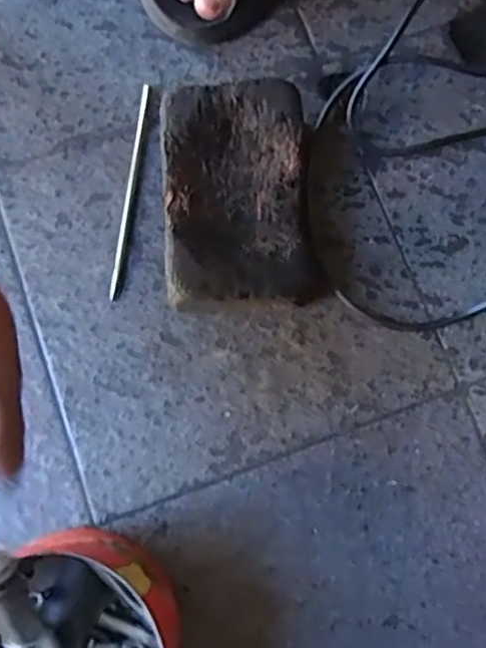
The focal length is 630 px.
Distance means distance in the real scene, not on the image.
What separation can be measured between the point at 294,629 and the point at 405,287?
0.886 feet

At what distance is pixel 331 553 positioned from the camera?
0.476 m

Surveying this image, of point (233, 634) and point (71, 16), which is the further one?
point (71, 16)

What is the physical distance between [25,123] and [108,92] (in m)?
0.075

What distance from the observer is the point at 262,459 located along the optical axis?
48.9 cm

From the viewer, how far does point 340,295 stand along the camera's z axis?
1.659 feet

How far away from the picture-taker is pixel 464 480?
484 millimetres

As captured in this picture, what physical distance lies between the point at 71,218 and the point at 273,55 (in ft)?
0.735

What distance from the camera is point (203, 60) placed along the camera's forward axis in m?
0.542

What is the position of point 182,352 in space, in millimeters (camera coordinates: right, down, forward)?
(-47, 22, 501)

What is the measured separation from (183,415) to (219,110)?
0.236 meters

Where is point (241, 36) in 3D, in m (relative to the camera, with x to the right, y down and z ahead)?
(-0.001, -0.252, 0.544)

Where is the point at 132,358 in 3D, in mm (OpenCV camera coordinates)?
(-87, 27, 500)

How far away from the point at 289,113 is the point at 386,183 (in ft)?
0.346

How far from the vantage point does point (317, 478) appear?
0.485 m

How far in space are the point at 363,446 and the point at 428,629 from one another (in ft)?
0.440

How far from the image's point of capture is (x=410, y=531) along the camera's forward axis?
47.8 centimetres

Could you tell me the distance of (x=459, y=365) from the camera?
499mm

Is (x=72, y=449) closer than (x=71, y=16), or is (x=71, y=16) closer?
(x=72, y=449)

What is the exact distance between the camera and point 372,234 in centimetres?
51.8

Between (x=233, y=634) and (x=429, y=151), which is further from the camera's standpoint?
(x=429, y=151)
